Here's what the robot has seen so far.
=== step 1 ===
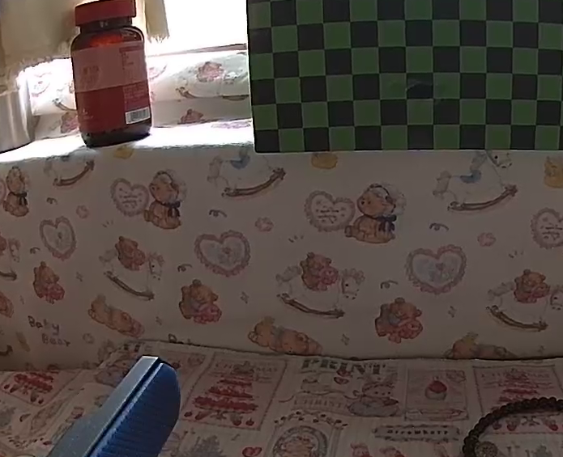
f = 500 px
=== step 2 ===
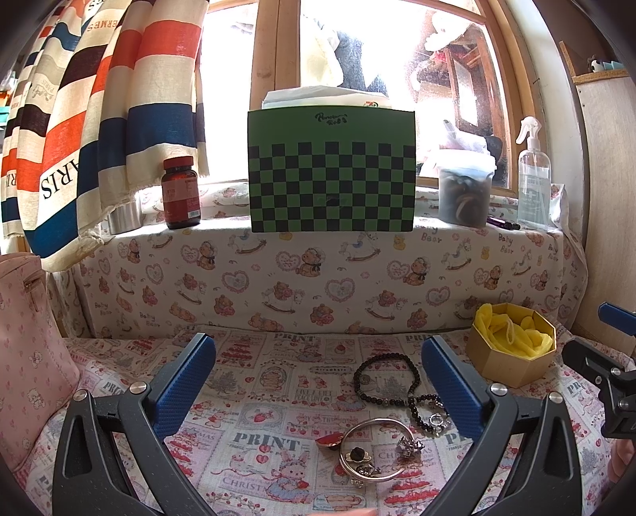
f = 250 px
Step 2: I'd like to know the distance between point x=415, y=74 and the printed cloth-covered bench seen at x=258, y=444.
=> 40 in
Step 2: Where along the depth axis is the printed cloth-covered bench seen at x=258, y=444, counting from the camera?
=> 6 in
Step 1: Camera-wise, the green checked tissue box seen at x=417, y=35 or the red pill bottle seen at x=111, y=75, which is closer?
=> the green checked tissue box
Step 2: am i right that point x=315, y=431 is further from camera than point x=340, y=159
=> nope
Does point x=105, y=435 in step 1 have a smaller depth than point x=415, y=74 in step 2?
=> yep
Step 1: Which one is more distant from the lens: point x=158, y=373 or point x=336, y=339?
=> point x=336, y=339
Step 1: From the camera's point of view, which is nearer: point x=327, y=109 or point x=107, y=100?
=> point x=327, y=109
